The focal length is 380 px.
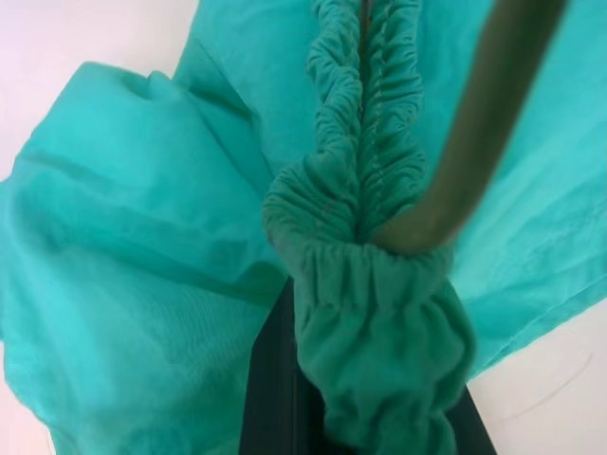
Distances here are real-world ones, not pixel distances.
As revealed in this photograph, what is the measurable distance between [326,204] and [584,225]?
10.9cm

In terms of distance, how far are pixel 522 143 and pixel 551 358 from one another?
0.310 feet

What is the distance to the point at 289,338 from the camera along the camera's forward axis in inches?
2.45

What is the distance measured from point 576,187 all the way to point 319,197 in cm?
10.6

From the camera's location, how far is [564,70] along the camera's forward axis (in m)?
0.118

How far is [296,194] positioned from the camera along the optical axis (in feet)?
0.209

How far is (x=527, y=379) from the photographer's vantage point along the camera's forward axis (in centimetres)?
15.8

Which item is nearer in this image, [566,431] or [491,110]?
[491,110]

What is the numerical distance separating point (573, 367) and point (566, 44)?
0.125 m

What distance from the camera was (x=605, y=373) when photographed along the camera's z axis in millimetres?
149

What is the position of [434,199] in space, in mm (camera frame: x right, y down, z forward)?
(23, -5, 64)

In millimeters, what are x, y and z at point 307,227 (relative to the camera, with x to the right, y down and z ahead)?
(1, 0, 61)

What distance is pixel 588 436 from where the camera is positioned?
0.150 metres

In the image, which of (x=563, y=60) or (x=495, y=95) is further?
(x=563, y=60)

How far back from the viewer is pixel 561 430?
6.02 inches

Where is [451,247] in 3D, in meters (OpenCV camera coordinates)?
(0.025, 0.003, 0.064)

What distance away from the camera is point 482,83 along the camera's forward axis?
60mm

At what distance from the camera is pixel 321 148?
0.068 m

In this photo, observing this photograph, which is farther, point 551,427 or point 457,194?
point 551,427

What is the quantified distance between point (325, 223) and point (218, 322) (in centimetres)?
4.2
